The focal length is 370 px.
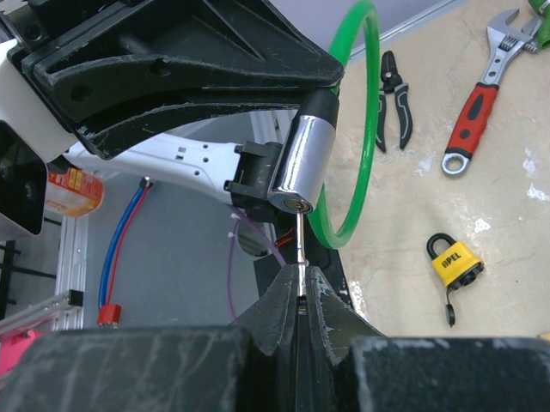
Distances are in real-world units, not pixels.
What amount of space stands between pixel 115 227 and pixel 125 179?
102 millimetres

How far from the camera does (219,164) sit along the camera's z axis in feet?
1.433

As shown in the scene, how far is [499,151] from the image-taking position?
437 millimetres

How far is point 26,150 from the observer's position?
175 millimetres

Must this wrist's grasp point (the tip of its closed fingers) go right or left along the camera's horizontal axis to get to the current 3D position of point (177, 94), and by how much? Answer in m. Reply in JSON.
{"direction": "left", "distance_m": 0.057}

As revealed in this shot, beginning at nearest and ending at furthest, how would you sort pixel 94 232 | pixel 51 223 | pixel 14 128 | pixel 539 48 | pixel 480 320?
pixel 14 128, pixel 480 320, pixel 539 48, pixel 94 232, pixel 51 223

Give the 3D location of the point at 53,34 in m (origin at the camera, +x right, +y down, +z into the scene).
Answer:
(-0.085, -0.066, 0.152)

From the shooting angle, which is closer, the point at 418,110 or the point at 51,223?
the point at 418,110

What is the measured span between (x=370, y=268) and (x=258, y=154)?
0.202 m

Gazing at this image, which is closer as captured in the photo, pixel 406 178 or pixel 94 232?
pixel 406 178

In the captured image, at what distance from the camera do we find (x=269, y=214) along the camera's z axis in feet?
1.473

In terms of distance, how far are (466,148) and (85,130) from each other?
0.424 meters

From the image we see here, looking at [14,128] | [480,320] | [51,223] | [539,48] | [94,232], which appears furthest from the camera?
[51,223]

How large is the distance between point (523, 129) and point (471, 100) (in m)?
0.073

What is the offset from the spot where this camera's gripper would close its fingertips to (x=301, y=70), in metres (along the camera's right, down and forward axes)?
(0.001, -0.090, 0.023)

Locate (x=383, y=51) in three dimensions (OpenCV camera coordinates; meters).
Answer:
(0.174, -0.247, 0.584)

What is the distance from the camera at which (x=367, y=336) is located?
0.077 m

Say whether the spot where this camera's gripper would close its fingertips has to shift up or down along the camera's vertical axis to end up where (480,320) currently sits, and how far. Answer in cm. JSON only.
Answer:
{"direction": "down", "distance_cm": 9.7}

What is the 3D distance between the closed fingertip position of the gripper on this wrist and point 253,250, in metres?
0.422

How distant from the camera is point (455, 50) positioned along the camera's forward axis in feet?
1.704

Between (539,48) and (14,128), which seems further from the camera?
(539,48)

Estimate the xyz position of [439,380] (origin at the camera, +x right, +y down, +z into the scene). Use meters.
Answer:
(0.014, 0.014, 0.029)

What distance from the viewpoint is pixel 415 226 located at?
460 mm

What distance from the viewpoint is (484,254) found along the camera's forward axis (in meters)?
0.406

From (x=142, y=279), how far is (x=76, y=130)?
535mm

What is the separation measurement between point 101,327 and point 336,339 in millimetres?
663

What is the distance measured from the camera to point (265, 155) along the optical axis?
1.436 feet
